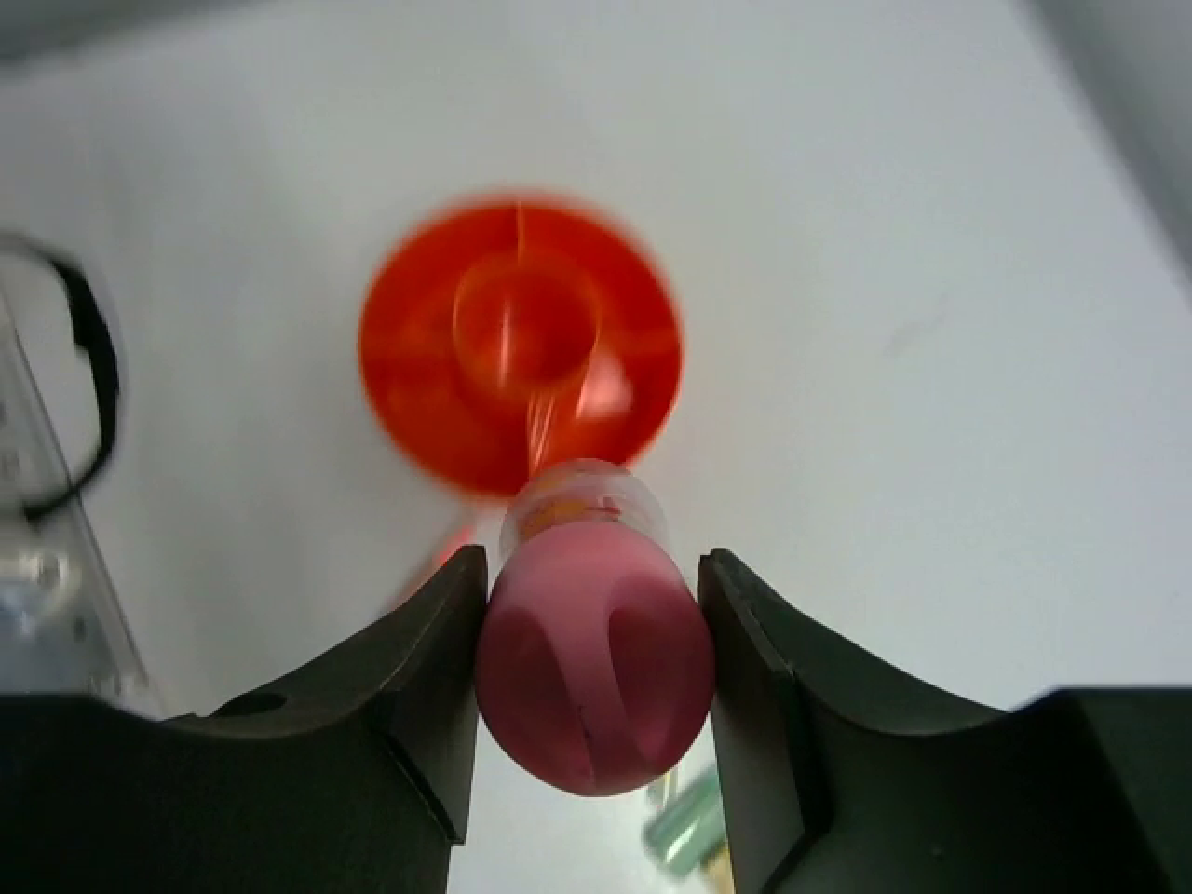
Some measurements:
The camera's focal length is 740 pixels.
Prompt: Report the depth value at the pink stub. Report lengths in cm.
Response: 11.3 cm

Prompt: How wide is the pink stub from the gripper's point of view? Report lengths in cm.
Response: 3.8 cm

